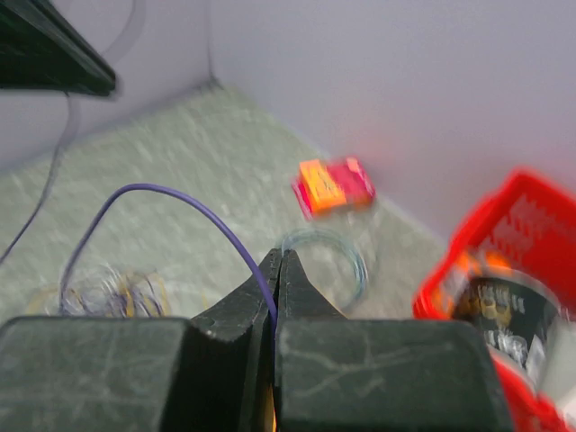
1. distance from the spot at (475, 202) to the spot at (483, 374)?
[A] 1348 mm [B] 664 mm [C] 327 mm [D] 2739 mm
[B] 664 mm
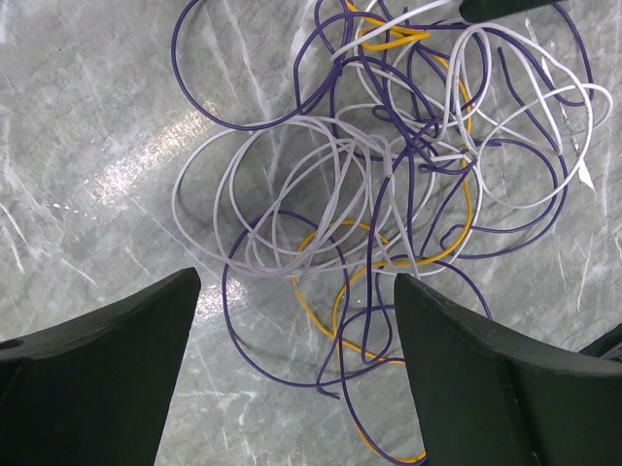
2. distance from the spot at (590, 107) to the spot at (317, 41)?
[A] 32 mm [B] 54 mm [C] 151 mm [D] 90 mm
[C] 151 mm
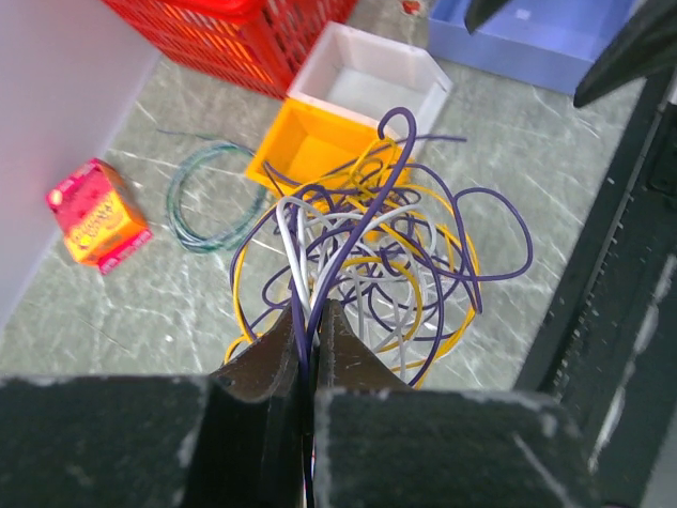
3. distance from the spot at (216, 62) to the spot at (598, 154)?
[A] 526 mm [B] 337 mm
[A] 526 mm
